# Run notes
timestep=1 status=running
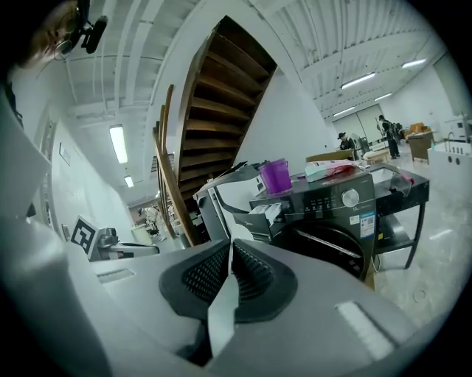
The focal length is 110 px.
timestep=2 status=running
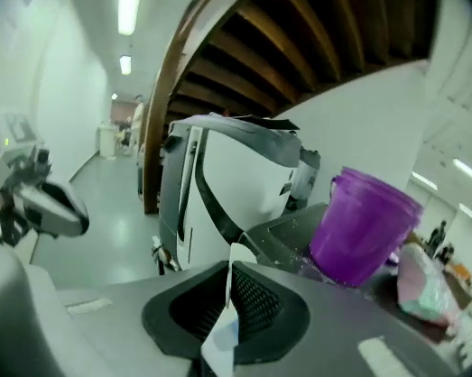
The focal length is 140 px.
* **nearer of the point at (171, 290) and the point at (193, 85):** the point at (171, 290)
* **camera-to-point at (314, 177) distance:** 1.12 metres
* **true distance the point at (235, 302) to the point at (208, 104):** 1.73 metres
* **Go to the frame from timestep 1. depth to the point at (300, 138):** 1.53 metres
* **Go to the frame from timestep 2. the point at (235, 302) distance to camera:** 0.09 metres
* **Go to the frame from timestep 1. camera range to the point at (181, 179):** 1.69 metres
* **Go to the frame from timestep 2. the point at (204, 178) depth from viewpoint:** 0.52 metres
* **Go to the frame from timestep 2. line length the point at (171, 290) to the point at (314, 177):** 1.30 metres
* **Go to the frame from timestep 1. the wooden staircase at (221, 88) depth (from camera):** 1.09 metres
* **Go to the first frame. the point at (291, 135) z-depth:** 1.59 metres
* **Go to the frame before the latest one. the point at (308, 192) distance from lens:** 0.40 metres
